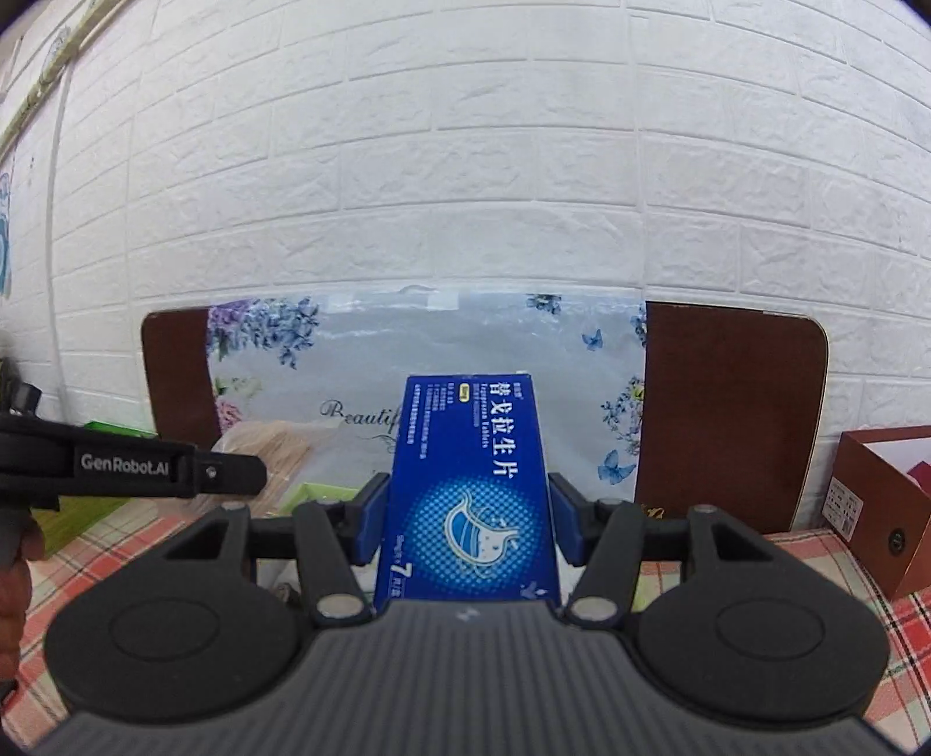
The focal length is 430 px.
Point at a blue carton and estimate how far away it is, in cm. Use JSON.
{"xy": [466, 518], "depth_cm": 11.9}
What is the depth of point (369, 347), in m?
0.415
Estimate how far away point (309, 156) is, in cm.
40.2
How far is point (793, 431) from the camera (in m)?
0.349
